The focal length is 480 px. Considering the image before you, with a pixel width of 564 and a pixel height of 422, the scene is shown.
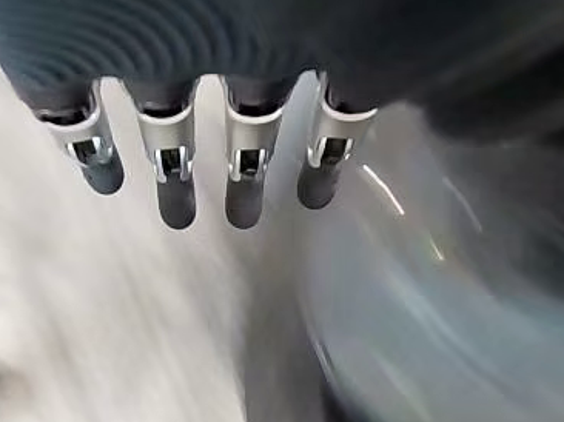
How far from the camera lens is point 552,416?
0.345m

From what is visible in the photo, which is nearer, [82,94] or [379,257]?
[82,94]

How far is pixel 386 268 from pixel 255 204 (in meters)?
0.262

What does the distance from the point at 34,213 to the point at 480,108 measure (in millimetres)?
542

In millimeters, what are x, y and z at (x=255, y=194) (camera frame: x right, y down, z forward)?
(-12, -7, 216)

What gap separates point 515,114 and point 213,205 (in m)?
0.546

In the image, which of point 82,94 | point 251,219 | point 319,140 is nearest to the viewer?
point 82,94

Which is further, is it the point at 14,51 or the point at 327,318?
the point at 327,318

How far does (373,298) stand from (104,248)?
0.312 meters

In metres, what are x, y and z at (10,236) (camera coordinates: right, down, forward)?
(-0.302, 0.026, 0.511)

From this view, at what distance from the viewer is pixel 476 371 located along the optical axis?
1.252 ft

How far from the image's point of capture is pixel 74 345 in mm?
500

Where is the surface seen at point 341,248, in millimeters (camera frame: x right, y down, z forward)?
(55, 36, 465)

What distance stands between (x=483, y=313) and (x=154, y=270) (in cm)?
35.6

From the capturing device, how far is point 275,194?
52.2 centimetres

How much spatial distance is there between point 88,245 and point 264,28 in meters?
0.525

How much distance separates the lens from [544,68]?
0.080m

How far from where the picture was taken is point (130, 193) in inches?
23.10

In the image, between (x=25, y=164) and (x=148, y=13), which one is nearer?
(x=148, y=13)

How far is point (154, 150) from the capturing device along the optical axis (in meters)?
0.130

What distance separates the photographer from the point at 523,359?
361 millimetres

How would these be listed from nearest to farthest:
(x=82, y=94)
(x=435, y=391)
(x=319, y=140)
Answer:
(x=82, y=94), (x=319, y=140), (x=435, y=391)

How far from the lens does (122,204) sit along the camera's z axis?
578 millimetres
